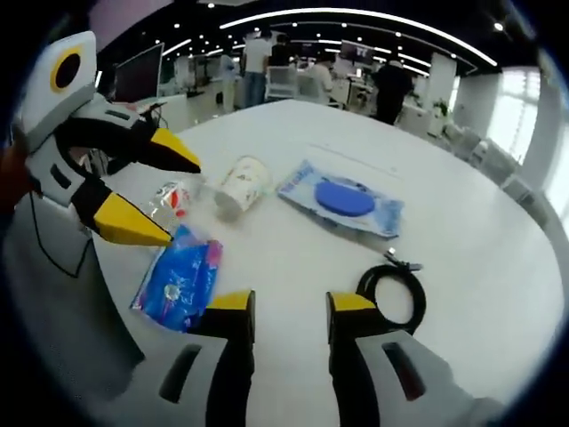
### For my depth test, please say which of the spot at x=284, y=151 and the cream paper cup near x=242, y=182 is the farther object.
the spot at x=284, y=151

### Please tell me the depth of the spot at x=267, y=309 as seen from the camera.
~18.5 centimetres

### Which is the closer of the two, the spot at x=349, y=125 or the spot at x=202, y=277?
the spot at x=202, y=277

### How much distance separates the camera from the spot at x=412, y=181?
~40.2 centimetres

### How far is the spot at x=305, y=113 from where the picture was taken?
~78.1 centimetres

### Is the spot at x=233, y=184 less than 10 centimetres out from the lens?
no

